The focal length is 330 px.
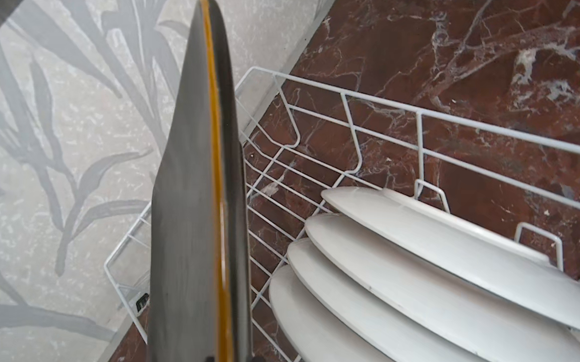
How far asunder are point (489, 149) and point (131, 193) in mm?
470

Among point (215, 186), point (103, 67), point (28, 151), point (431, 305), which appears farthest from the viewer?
point (103, 67)

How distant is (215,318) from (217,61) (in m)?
0.06

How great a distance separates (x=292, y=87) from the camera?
0.60m

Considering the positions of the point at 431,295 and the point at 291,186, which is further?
the point at 291,186

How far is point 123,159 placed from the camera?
18.18 inches

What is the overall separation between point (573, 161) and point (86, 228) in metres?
0.57

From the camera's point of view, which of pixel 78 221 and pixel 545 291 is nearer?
pixel 545 291

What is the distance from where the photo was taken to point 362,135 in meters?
0.49

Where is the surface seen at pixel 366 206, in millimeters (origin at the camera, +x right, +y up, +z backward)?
(48, -16, -232)

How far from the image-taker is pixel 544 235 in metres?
0.35

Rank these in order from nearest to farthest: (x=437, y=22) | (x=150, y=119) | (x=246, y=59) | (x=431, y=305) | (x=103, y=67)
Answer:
(x=431, y=305), (x=103, y=67), (x=150, y=119), (x=437, y=22), (x=246, y=59)

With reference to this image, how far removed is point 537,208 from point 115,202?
1.665 feet

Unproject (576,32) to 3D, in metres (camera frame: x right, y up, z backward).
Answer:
(0.316, 0.156, -0.436)

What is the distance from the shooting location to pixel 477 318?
18.7 centimetres

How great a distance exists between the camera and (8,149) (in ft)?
1.14

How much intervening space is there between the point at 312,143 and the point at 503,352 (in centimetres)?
36.8

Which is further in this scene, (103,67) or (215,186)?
(103,67)

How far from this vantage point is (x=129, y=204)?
19.12 inches

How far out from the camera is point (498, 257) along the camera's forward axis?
204mm

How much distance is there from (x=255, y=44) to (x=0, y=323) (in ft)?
1.84

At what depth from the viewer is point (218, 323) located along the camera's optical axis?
0.243 feet

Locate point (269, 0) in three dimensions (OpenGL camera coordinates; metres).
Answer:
(-0.041, 0.303, -0.603)
